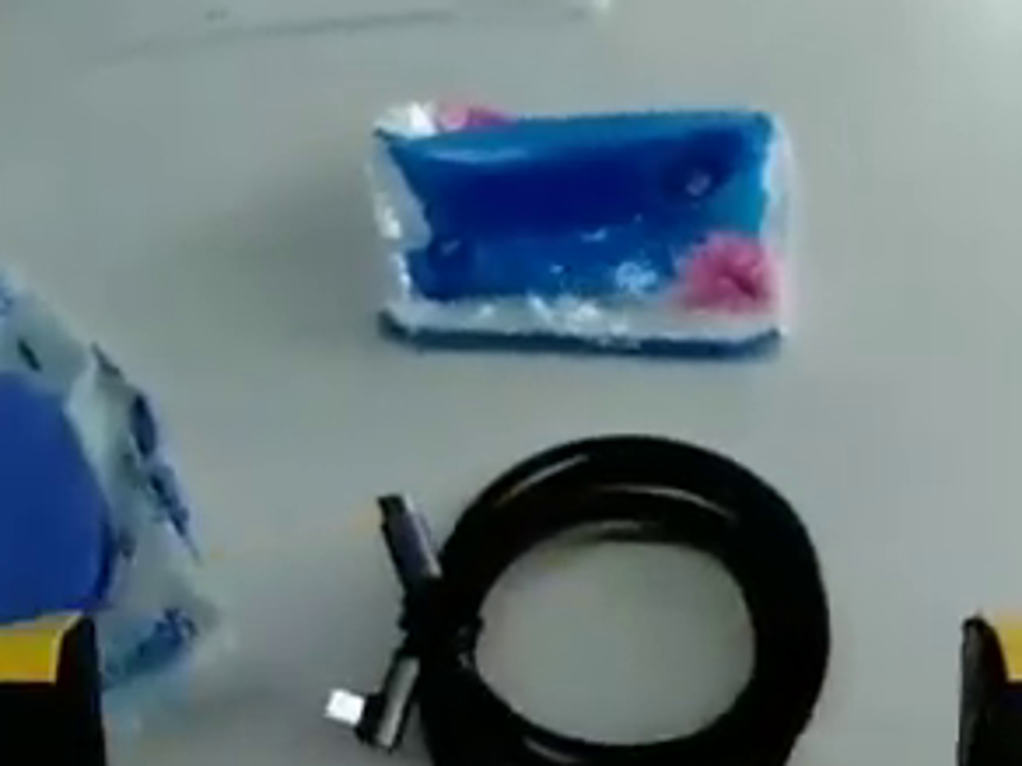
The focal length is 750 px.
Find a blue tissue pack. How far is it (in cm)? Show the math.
Location: (600, 232)
Edges: (378, 228), (784, 233)
Size in the image = sqrt((784 - 378)^2 + (233 - 228)^2) = 406 px
True size: about 13.6 cm
Distance = focal length * true size / size in the image = 750 * 13.6 / 406 = 25.1 cm
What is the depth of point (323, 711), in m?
0.163
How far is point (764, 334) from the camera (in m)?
0.223
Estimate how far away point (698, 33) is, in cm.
34.1
